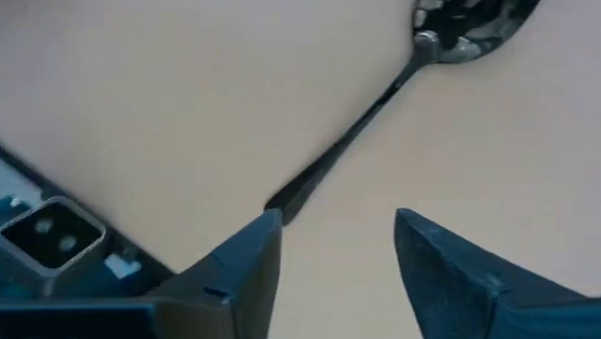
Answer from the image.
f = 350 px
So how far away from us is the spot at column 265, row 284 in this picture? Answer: 81 millimetres
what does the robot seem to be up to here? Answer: it looks like it may be reaching to pick up a spoon, though the photo alone doesn't make that certain.
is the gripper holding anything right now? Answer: no, its jaws are open with nothing between them.
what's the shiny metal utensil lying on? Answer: it's lying on a plain, pale beige surface.
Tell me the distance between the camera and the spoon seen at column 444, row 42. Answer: 139 millimetres
